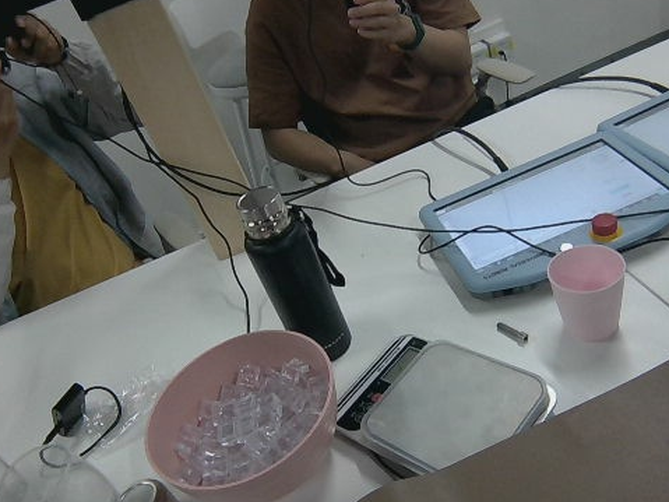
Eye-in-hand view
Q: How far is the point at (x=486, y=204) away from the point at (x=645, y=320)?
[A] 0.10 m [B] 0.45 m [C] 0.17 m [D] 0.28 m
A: D
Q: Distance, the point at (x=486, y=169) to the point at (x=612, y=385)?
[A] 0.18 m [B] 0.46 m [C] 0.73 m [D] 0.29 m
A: B
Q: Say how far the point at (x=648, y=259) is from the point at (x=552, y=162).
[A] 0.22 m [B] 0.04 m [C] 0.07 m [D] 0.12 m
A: A
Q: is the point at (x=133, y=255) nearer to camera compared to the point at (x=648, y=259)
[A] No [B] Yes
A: A
